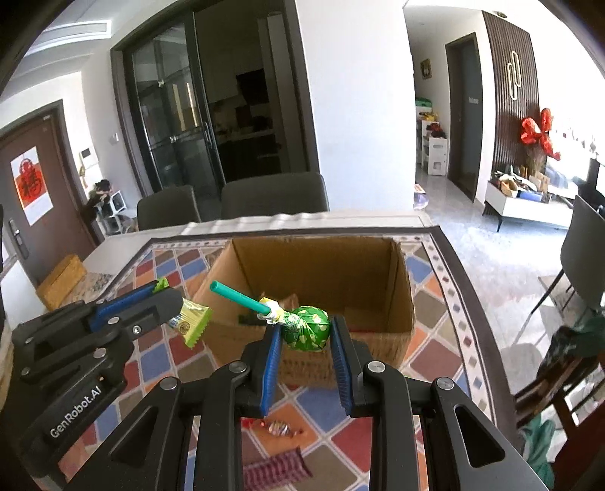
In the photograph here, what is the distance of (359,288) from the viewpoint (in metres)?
0.341

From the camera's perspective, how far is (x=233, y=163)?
3.318m

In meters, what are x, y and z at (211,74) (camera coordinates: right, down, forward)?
(-1.426, -2.804, 2.462)

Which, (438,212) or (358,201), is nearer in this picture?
(358,201)

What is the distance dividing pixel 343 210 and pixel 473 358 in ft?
1.787

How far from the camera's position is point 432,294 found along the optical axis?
383 mm

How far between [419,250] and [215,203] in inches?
65.00

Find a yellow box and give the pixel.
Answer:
(62, 281)

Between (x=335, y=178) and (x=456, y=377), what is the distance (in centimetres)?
130.3

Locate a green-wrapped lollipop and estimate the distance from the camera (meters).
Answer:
(306, 327), 0.107 meters

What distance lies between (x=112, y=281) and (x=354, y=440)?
2.583 feet

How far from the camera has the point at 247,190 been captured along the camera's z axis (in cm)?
74.7

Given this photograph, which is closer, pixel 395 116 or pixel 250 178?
pixel 250 178

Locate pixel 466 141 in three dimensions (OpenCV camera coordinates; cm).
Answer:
(212.0, -156.7, 224.1)

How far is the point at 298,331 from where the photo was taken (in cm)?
10.7

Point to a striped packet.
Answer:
(272, 468)

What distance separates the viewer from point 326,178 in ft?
4.512

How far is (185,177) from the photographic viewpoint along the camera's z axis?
1635 mm

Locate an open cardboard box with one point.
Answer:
(401, 298)

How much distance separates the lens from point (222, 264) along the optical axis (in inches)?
11.85

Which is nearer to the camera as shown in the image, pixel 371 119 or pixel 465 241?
pixel 371 119
